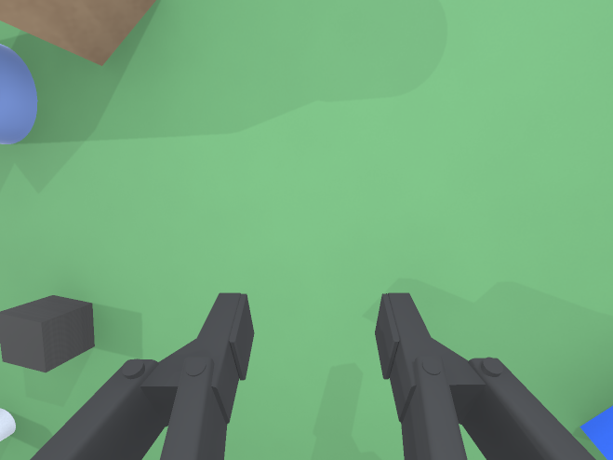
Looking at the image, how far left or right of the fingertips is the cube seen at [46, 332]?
left by 12.4 cm
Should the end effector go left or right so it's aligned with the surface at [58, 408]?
left
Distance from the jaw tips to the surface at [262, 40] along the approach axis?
approximately 7.7 cm
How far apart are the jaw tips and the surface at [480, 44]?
approximately 11.0 cm
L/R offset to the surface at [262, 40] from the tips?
left by 2.0 cm
